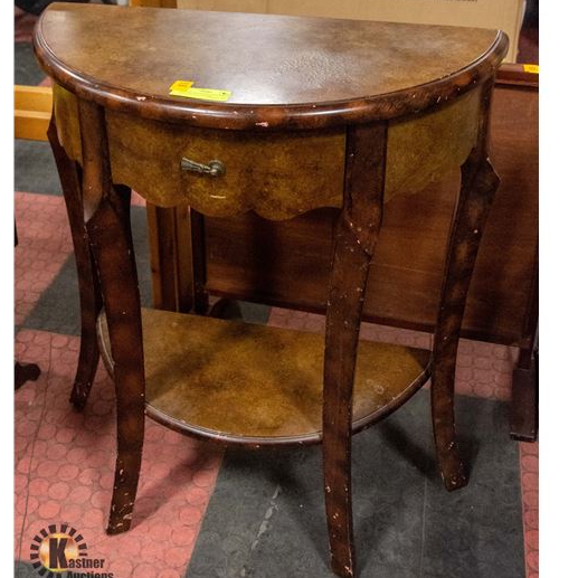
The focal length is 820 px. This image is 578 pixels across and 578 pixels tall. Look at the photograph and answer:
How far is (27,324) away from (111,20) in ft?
3.33

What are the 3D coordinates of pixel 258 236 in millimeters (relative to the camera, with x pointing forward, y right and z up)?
(1958, -72, 126)

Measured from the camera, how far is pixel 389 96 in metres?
1.07

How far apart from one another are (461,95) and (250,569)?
95cm

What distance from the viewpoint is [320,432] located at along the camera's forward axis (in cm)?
146

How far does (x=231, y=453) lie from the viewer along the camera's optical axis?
1794mm

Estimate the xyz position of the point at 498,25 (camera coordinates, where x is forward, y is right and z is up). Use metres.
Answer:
(2.17, 0.55, 0.70)

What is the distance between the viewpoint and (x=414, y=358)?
1.63m

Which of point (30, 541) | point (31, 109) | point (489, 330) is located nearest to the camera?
point (30, 541)

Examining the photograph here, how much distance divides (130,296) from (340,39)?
0.53m

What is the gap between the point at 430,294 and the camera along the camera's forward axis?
1924 mm

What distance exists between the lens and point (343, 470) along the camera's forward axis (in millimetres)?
1414

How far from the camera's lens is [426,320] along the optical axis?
1.97 m

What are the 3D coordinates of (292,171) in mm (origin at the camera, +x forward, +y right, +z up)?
(1114, 5, 160)

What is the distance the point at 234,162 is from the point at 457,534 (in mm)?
924

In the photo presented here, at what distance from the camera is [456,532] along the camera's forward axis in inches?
64.1

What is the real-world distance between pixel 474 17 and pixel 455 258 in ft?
3.29

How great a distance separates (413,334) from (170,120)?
121cm

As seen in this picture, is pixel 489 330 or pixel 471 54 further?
pixel 489 330

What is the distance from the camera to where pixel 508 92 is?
1639 millimetres

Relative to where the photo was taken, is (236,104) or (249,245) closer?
(236,104)

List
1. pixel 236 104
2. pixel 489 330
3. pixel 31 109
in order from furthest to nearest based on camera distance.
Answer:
1. pixel 31 109
2. pixel 489 330
3. pixel 236 104

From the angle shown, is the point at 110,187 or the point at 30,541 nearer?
the point at 110,187
